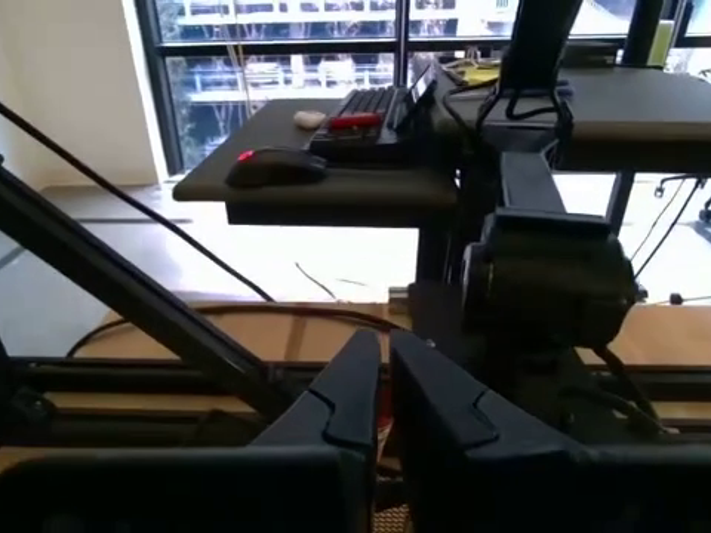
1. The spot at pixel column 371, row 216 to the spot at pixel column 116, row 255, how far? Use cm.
My estimate is 36.4 centimeters.
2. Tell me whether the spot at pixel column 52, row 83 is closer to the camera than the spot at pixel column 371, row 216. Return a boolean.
False
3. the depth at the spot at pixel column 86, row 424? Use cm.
Looks like 32.2 centimeters.
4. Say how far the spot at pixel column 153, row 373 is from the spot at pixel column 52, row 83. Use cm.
Roughly 328.7 centimeters in a straight line.
